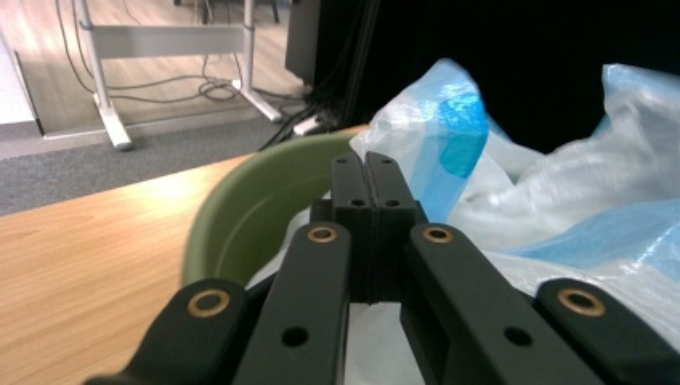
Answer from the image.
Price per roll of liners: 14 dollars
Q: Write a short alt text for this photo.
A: A black robot gripper reaches over a green container and crumpled white-and-blue plastic on a wooden surface.
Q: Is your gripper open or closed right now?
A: My gripper looks closed, with its two fingertips together.
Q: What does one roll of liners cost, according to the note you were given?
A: 14 dollars
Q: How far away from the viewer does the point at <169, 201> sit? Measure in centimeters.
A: 43.7
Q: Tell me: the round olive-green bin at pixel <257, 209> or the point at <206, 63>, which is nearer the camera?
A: round olive-green bin at pixel <257, 209>
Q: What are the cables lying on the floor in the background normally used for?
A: Cables like those normally carry power or data to equipment.
